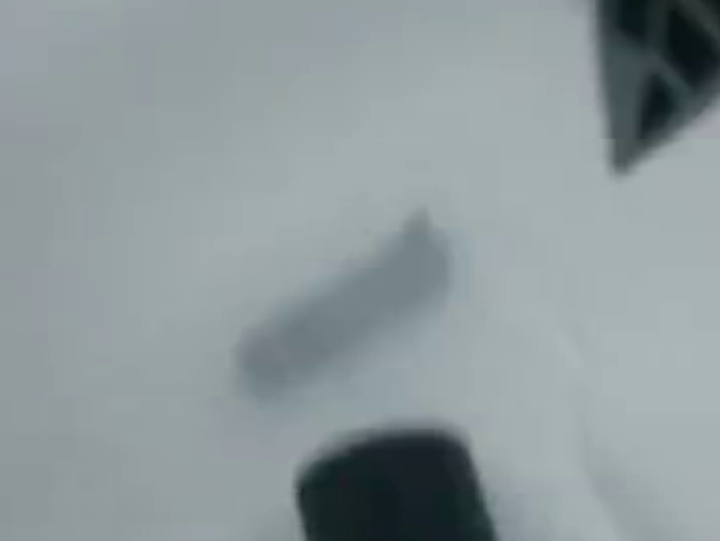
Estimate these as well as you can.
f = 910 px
Which object lies further away from the lens, the spot at pixel [173, 131] or the spot at pixel [628, 95]? Answer: The spot at pixel [173, 131].
Check whether the spot at pixel [582, 141] lies at a greater depth than the spot at pixel [638, 103]. Answer: Yes.
Is the spot at pixel [208, 117] out past 30 centimeters from the camera? Answer: No.
